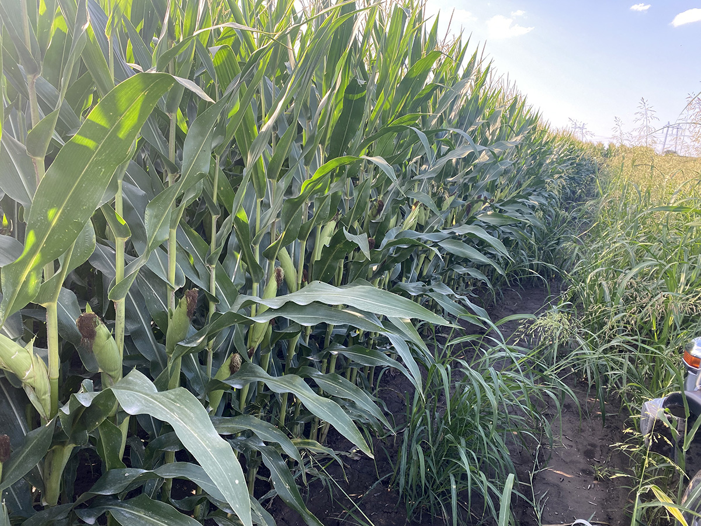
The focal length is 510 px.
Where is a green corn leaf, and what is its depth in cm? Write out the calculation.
Location: (353, 300)
Edge pixels: (239, 298), (448, 323)
Size in the image = sqrt((448 - 239)**2 + (323 - 298)**2) = 210 px
True size ~ 52.8 cm
Depth = focal length * true size / size in the image = 510 * 52.8 / 210 = 128.2 cm
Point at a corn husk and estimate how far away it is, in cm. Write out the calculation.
Location: (100, 344)
Edge pixels: (84, 312), (119, 379)
Size in the image = sqrt((119 - 84)**2 + (379 - 312)**2) = 76 px
True size ~ 16.4 cm
Depth = focal length * true size / size in the image = 510 * 16.4 / 76 = 110.1 cm
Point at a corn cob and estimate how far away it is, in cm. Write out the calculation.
Location: (263, 325)
Edge pixels: (249, 355), (279, 266)
Size in the image = sqrt((279 - 249)**2 + (355 - 266)**2) = 94 px
True size ~ 29.5 cm
Depth = focal length * true size / size in the image = 510 * 29.5 / 94 = 160.1 cm
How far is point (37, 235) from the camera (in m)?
0.949
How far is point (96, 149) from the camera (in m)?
0.946
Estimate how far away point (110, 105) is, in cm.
92.0
